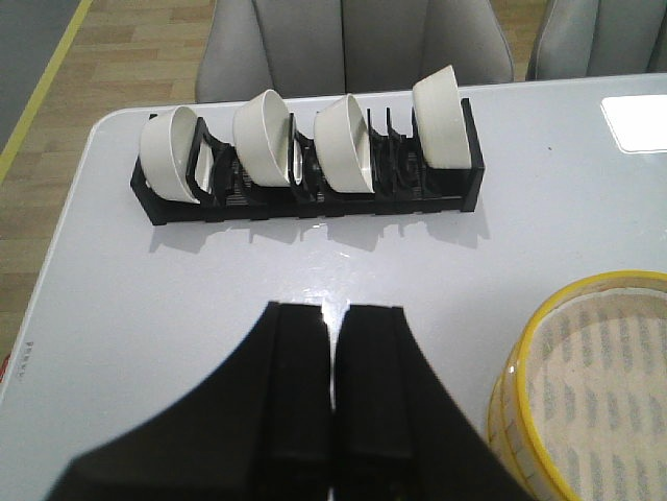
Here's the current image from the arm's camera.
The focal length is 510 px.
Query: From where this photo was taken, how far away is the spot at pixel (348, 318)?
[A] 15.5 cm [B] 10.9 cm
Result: B
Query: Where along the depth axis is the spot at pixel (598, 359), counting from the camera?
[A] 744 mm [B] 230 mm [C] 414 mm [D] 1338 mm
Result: C
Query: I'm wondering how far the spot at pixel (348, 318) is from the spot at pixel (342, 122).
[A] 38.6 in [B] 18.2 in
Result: B
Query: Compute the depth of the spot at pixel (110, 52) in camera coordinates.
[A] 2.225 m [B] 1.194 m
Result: A
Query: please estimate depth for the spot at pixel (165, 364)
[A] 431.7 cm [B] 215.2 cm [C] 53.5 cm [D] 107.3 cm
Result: C
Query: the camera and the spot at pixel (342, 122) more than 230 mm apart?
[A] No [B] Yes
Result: B
